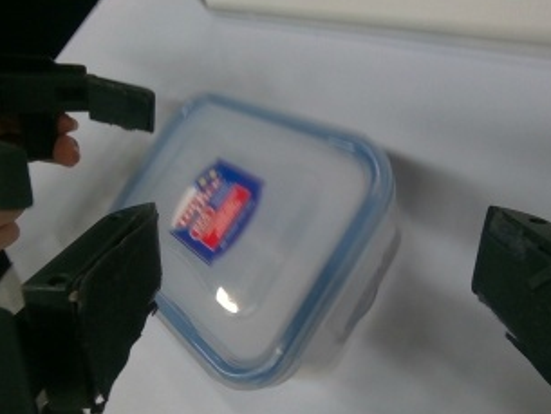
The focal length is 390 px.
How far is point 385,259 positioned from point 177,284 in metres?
0.08

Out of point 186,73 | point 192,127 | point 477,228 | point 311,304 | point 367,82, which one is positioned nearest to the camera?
point 311,304

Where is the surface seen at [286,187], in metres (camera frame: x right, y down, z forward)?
(0.004, -0.007, 0.138)

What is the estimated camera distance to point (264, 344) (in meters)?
0.12

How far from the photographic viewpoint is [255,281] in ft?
0.42

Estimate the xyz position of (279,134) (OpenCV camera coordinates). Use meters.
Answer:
(0.001, -0.028, 0.150)

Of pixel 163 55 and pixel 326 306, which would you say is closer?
pixel 326 306

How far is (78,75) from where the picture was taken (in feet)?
0.72

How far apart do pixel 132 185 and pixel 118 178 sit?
0.11 meters

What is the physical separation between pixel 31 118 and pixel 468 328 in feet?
0.78

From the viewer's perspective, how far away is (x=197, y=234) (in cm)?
15.0

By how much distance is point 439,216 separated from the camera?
0.522 feet

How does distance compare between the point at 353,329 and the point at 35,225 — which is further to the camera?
the point at 35,225

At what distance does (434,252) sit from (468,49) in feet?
0.33

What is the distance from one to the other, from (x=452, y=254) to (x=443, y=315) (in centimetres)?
2.4

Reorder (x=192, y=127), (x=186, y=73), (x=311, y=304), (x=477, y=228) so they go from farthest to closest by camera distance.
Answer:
(x=186, y=73) → (x=192, y=127) → (x=477, y=228) → (x=311, y=304)

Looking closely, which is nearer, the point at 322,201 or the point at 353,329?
the point at 322,201

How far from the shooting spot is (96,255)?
0.07 metres

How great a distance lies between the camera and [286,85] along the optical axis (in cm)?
23.9

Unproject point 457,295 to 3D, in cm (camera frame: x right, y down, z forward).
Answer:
(6.7, 3.3, 14.4)

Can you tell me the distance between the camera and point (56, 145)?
9.07 inches

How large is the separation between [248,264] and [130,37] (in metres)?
0.34

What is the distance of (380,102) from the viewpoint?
19.8 centimetres
